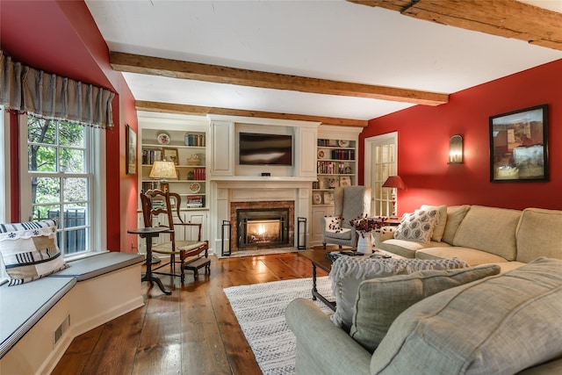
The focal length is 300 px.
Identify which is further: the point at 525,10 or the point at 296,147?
the point at 296,147

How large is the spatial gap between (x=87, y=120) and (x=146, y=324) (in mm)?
1887

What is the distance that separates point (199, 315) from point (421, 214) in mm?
2832

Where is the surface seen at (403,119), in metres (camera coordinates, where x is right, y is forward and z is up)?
(2.00, 4.84, 1.11)

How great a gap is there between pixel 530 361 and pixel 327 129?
209 inches

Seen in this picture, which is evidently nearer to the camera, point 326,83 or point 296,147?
point 326,83

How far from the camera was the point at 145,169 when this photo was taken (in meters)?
4.84

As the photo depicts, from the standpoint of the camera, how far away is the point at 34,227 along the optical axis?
220 cm

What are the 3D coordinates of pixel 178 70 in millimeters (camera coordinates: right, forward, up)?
(-998, 2887, 1139)

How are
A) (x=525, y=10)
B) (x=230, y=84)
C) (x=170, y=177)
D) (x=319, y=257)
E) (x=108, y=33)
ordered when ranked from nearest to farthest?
(x=525, y=10)
(x=108, y=33)
(x=319, y=257)
(x=230, y=84)
(x=170, y=177)

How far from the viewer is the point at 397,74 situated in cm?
328

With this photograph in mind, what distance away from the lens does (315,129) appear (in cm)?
543

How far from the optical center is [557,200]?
2904 mm

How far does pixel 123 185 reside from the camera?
11.1 feet

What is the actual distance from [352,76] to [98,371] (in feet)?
11.4

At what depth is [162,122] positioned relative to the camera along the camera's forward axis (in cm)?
486

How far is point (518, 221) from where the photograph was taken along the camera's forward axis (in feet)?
9.58

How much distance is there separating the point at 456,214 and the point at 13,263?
14.0 feet

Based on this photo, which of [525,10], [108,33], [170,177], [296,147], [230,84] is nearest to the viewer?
[525,10]

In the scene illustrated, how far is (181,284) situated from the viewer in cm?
351

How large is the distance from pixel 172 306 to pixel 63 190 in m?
1.49

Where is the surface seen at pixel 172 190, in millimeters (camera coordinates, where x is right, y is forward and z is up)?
(-1847, 5039, -45)

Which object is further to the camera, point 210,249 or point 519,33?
point 210,249
